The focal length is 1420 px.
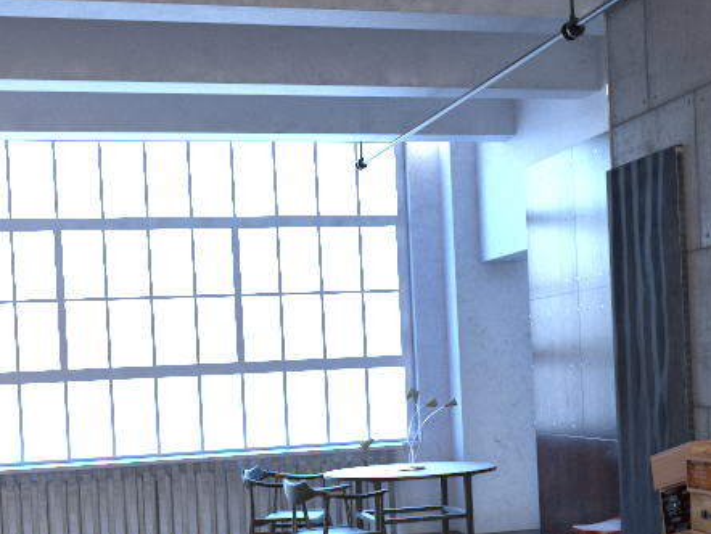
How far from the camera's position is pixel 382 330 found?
13.4m

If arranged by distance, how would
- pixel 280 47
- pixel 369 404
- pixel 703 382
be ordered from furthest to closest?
pixel 369 404
pixel 280 47
pixel 703 382

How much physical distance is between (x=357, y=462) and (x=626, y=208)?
6.52 meters

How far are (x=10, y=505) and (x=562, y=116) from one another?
222 inches

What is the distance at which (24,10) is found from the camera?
25.0 feet

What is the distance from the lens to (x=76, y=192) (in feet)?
42.6

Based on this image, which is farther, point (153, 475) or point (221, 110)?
point (153, 475)

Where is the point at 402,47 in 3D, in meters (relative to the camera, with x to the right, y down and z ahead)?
(0.33, -1.48, 9.84)

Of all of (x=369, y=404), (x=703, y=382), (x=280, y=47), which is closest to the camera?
(x=703, y=382)

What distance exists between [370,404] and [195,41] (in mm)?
4811

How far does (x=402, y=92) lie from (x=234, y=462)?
4.21 meters

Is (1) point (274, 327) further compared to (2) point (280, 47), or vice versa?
(1) point (274, 327)

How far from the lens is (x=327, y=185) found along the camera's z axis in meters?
13.4

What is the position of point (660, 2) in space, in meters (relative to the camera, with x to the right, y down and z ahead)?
(1.40, -1.22, 6.54)

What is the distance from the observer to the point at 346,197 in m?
13.5

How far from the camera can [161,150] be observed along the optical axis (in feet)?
43.2

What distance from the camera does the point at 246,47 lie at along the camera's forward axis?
31.6 ft

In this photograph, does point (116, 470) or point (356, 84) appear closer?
point (356, 84)

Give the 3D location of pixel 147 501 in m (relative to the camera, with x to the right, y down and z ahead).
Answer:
(-1.79, 2.03, 12.53)

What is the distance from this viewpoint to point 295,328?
13.3 meters

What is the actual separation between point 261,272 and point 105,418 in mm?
1899

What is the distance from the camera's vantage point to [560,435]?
11.0 metres

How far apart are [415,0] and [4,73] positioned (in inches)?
115
